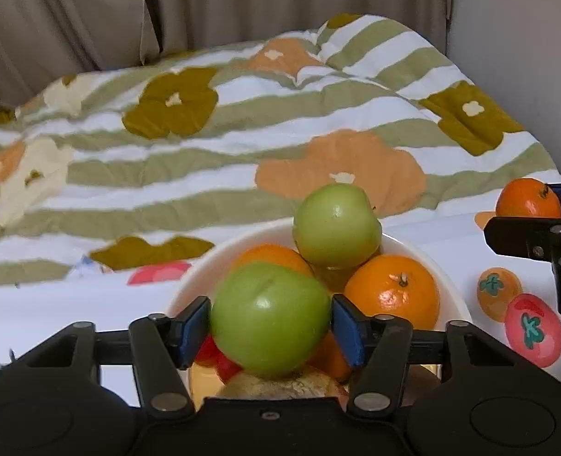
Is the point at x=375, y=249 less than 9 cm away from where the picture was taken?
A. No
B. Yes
A.
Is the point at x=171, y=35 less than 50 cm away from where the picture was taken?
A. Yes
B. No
B.
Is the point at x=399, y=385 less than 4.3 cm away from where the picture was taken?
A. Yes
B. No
B.
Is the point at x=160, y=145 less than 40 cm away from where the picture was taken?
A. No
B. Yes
A.
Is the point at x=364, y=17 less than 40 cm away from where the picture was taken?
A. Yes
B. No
B.
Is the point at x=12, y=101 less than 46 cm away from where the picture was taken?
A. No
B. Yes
A.
